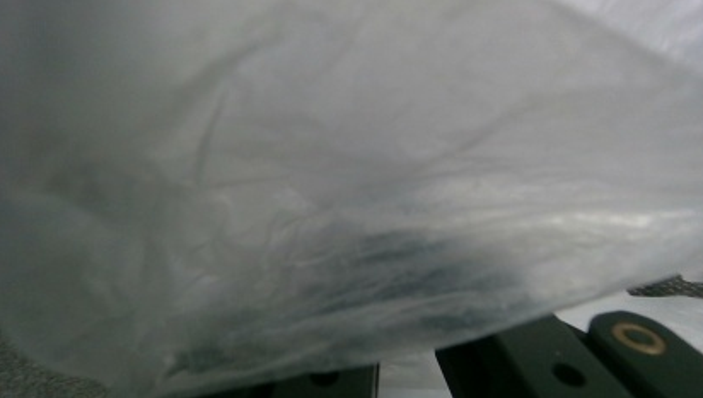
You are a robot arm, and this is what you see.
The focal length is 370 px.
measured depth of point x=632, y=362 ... 1.9 inches.
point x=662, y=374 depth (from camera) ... 1.9 inches.
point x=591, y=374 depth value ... 1.8 inches.
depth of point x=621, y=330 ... 2.2 inches.
